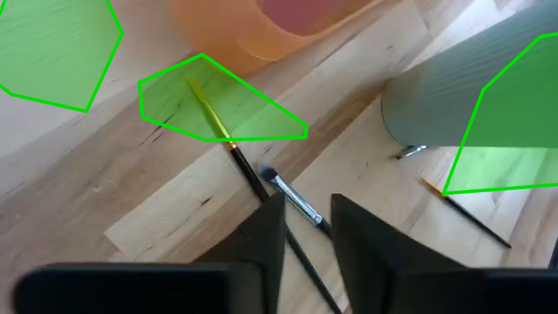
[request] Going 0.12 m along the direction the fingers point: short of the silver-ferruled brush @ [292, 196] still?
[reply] no
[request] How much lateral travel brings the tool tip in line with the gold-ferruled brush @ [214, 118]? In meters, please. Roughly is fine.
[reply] left: 0.05 m
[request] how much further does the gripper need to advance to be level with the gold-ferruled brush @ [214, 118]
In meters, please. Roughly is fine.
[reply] 0.05 m
